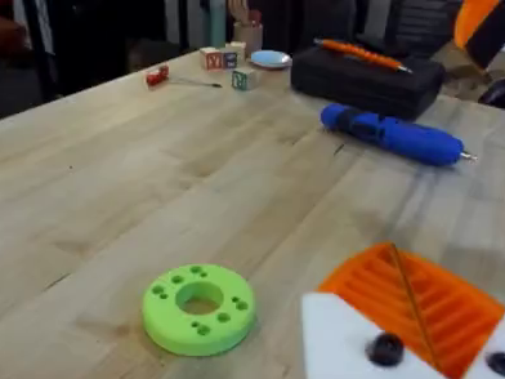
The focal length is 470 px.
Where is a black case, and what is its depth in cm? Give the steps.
Location: (366, 77)
Edge pixels: (291, 68), (437, 93)
Apparent size = sqrt((437 - 291)^2 + (93 - 68)^2) = 148 px
Physical size ≈ 25.6 cm
Distance = focal length * physical size / apparent size = 470 * 25.6 / 148 = 81.3 cm
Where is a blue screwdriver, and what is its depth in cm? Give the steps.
Location: (392, 134)
Edge pixels: (320, 118), (474, 157)
Apparent size = sqrt((474 - 320)^2 + (157 - 118)^2) = 159 px
Physical size ≈ 23.0 cm
Distance = focal length * physical size / apparent size = 470 * 23.0 / 159 = 68.0 cm
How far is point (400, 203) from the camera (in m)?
0.561
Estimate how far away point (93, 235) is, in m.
0.461
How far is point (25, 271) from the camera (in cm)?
41.1
